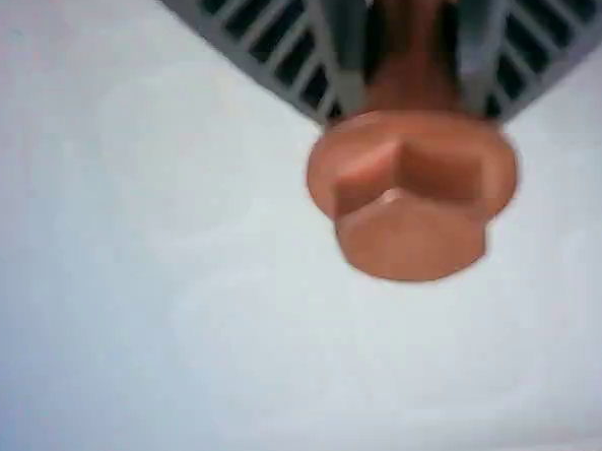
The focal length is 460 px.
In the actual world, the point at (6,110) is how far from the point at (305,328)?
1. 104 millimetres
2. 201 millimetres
2.

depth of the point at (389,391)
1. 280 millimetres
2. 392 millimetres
1.

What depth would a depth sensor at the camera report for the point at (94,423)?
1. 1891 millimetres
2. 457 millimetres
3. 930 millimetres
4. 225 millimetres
4.

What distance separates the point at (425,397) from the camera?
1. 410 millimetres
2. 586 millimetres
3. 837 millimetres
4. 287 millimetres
4.

